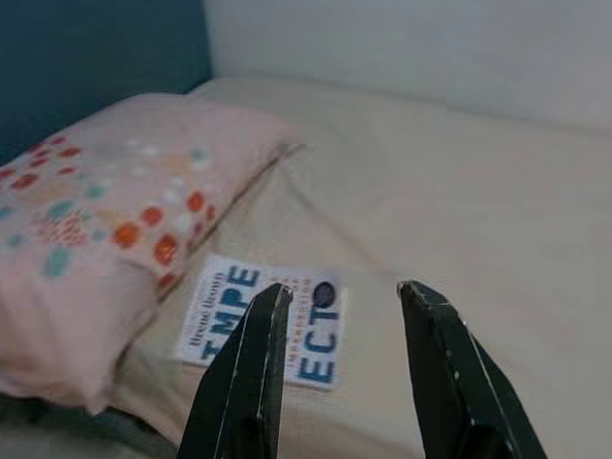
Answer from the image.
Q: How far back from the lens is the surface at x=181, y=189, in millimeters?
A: 630 millimeters
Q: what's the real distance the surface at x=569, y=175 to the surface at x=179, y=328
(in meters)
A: 0.784 meters
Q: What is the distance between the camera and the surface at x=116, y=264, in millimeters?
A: 521 millimeters
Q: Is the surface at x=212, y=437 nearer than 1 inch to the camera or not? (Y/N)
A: N
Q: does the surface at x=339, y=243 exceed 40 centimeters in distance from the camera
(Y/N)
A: Y
